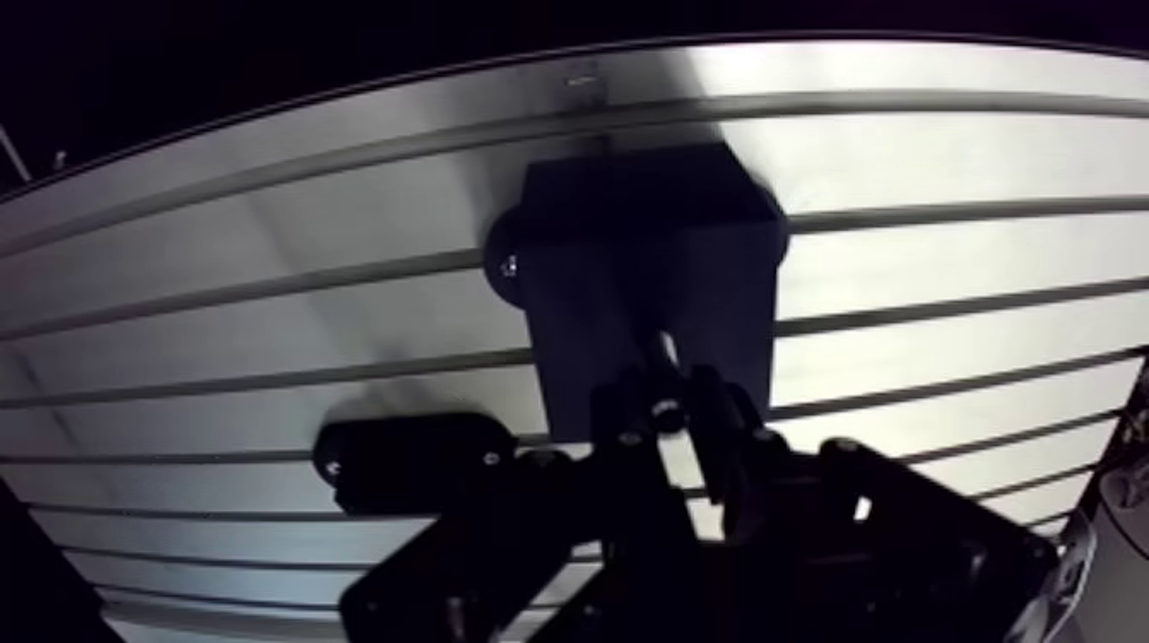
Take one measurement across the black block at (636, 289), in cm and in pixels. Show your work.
True size: about 7.6 cm
Edge pixels: (518, 309), (780, 265)
Apparent size = sqrt((780 - 518)^2 + (309 - 265)^2) = 266 px
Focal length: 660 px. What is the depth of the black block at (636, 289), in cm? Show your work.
Distance from the camera = focal length * true size / apparent size = 660 * 7.6 / 266 = 18.9 cm
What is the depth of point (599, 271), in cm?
18.2
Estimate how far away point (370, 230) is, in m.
0.252
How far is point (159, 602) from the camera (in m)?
0.435
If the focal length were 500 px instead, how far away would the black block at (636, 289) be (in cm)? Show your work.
Distance from the camera = focal length * true size / apparent size = 500 * 7.6 / 266 = 14.3 cm
